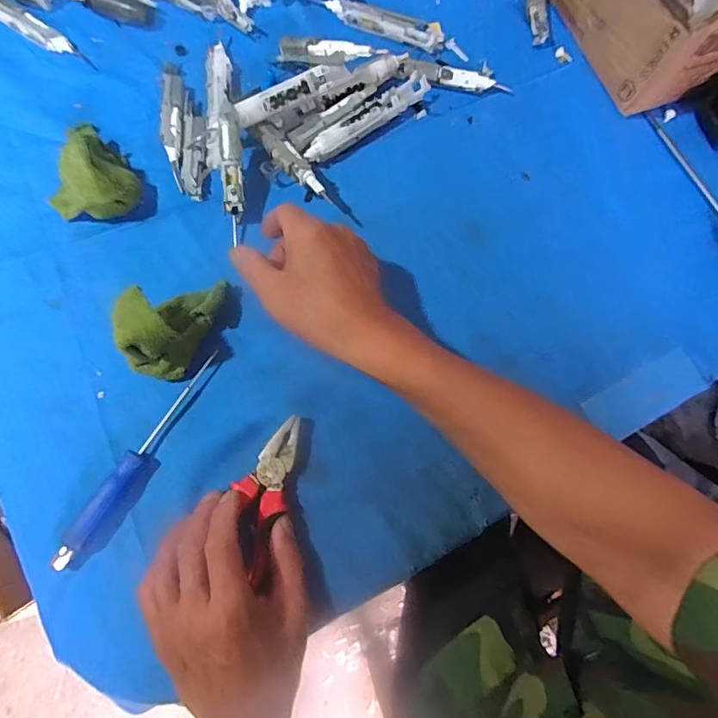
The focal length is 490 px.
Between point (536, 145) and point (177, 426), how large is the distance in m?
0.42

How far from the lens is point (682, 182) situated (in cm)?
47.3

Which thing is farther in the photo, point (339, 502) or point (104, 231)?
point (104, 231)

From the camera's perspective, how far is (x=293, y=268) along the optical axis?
13.79 inches

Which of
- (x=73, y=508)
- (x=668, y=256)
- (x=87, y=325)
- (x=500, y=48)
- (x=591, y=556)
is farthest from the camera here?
(x=500, y=48)

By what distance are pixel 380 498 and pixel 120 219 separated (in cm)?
33.3

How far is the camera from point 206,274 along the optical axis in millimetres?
427

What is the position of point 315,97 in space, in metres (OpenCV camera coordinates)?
(-0.041, -0.247, 0.456)

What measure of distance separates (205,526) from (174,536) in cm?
2.5

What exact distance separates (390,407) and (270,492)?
11.4cm

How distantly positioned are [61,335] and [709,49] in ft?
2.02

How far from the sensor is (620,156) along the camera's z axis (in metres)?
0.48

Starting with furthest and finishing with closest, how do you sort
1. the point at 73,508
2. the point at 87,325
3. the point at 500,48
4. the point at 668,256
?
1. the point at 500,48
2. the point at 668,256
3. the point at 87,325
4. the point at 73,508

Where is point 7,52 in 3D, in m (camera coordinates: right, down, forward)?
(-0.346, -0.302, 0.474)

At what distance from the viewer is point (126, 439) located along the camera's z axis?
0.38m

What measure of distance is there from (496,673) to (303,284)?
0.39 m

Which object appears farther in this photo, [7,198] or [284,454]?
[7,198]

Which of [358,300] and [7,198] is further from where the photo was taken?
[7,198]

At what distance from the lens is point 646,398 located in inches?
16.53

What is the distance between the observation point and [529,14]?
0.52 meters

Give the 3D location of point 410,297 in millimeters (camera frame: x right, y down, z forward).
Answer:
(45, -54, 429)

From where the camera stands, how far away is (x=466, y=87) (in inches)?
19.12

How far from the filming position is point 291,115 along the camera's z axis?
0.46m
